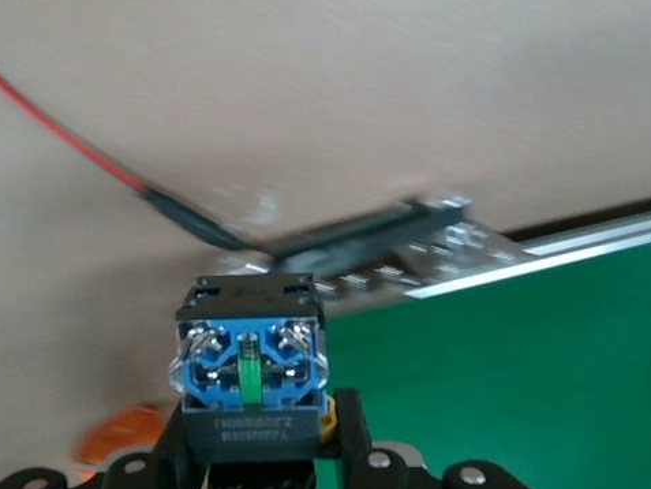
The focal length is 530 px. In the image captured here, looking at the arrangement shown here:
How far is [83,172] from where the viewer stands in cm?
25.6

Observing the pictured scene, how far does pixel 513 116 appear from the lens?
10.95 inches

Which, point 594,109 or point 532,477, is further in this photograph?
point 594,109

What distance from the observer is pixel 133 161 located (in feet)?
0.846

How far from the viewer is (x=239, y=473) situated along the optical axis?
134mm

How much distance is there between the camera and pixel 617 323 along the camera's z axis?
23.9 cm

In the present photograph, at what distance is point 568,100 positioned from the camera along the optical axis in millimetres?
280

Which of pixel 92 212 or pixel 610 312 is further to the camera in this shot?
pixel 92 212

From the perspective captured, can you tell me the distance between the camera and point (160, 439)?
0.132 m

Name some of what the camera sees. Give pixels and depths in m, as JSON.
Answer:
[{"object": "button", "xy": [249, 365], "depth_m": 0.123}]

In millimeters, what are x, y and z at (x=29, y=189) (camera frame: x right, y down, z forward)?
(-147, -27, 255)

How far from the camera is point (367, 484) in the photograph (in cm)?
11.0

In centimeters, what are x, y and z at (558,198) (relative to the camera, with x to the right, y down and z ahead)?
(12.9, -2.5, 29.5)

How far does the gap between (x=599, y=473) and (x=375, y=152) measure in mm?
188

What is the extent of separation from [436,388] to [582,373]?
0.220 ft

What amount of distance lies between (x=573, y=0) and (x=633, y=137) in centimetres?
8.2

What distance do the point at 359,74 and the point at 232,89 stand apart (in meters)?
0.063

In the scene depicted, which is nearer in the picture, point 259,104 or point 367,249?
point 367,249
